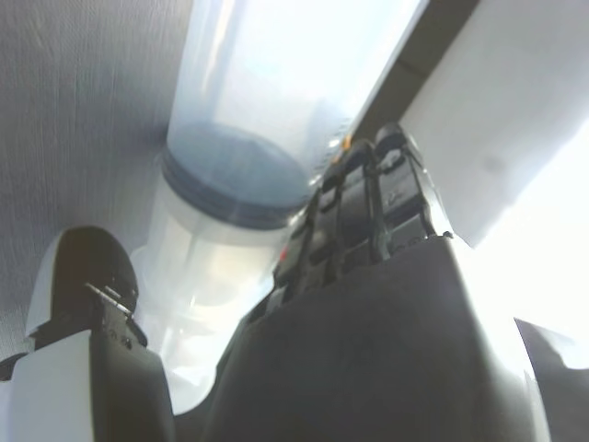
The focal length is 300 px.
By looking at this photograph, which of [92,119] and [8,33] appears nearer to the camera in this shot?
[8,33]

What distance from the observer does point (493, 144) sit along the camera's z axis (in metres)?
0.513

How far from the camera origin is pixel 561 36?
16.28 inches

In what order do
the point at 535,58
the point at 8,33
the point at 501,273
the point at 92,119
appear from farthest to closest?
the point at 501,273 > the point at 535,58 > the point at 92,119 > the point at 8,33

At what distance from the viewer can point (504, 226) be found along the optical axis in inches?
22.33

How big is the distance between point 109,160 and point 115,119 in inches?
0.76

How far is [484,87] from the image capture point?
479 millimetres

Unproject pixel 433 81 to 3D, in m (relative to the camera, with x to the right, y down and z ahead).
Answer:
(0.196, -0.254, 0.501)

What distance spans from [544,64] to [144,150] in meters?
0.554

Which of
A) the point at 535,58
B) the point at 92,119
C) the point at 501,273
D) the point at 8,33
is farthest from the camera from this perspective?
the point at 501,273

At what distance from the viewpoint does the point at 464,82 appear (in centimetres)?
48.6

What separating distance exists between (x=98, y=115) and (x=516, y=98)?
1.844 feet

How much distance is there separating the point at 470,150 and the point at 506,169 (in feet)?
0.231

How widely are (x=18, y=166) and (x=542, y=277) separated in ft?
2.453

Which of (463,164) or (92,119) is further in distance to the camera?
(463,164)

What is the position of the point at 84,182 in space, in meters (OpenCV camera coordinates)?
(-0.099, -0.023, 0.130)

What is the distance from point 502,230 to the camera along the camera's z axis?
0.571 meters

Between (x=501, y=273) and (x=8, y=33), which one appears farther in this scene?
(x=501, y=273)

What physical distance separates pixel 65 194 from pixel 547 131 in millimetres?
614

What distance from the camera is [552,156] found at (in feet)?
1.627

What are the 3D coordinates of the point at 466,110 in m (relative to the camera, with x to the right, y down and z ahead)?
(0.251, -0.206, 0.503)

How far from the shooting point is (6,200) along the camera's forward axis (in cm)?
10.7

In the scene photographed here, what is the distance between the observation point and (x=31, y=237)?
123 millimetres
